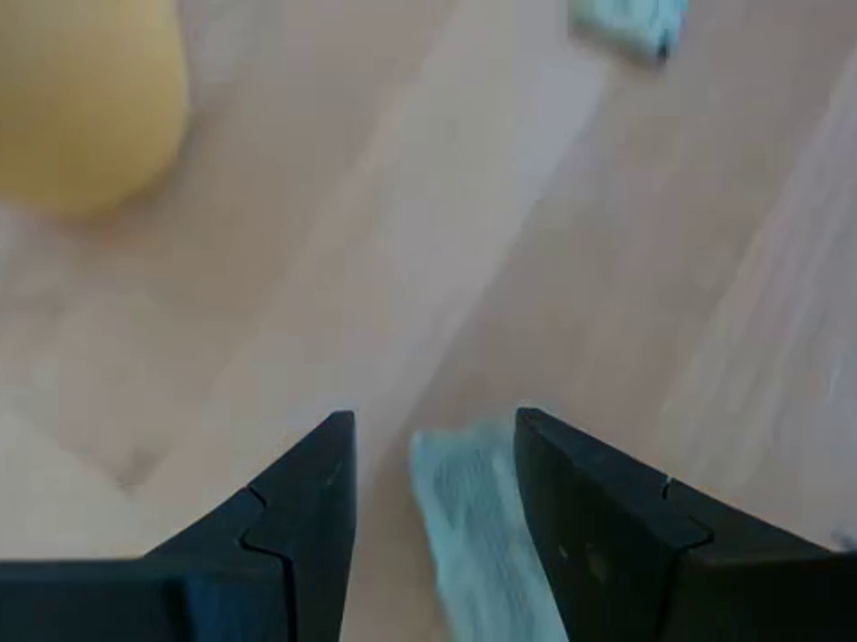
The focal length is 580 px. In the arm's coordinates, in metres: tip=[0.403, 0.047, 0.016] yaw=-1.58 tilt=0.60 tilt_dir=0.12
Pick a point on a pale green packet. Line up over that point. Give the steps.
Pale green packet: pixel (466, 518)
Where the gripper would land: (431, 436)
Offset right in the image ≈ 0.008 m
Offset up in the image ≈ -0.018 m
Image right, in the arm's axes = (cos(yaw), sin(yaw)) = (cos(-1.58), sin(-1.58)) = (-0.009, -1.000)
Image up, in the arm's axes = (-sin(yaw), cos(yaw)) = (1.000, -0.009)
Move = offset right × image right + offset up × image up = 0.008 × (-0.009, -1.000) + (-0.018) × (1.000, -0.009) = (-0.018, -0.008) m
Goal = tip + move = (0.403, 0.047) + (-0.018, -0.008) = (0.385, 0.039) m
Distance to move = √((-0.018)² + (-0.008)²) = 0.01970 m
Already lined up (within 0.02 m)? 0.01970 < 0.02, so yes
